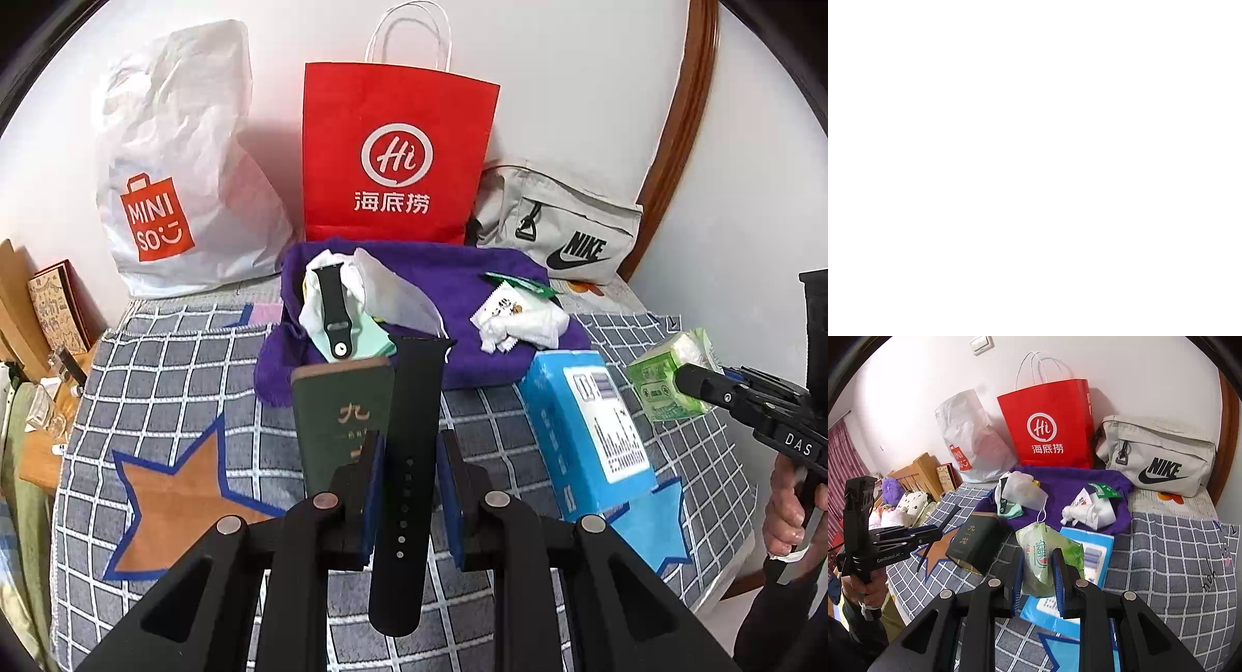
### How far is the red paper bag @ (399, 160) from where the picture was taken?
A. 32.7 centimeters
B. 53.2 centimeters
A

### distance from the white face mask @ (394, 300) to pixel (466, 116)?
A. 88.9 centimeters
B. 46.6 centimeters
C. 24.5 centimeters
C

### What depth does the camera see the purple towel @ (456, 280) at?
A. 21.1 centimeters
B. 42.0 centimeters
B

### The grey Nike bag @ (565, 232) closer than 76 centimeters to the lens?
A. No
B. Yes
B

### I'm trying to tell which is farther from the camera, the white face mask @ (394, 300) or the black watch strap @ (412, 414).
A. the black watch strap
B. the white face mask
B

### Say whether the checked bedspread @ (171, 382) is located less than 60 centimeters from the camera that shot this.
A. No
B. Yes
B

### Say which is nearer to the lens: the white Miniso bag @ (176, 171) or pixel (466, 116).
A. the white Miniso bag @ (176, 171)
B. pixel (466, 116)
A

